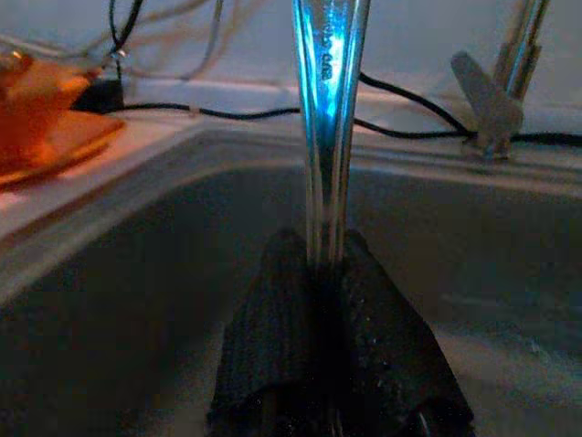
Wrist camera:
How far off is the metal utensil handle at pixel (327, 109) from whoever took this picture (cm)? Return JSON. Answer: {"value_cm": 7.6}
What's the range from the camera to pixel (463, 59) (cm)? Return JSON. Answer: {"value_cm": 26.5}
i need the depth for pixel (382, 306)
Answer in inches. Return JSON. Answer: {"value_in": 2.6}
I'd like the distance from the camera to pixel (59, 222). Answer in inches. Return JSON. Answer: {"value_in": 8.1}
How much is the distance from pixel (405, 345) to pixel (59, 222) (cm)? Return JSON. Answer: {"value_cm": 21.2}
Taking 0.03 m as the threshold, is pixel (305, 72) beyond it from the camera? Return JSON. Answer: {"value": true}
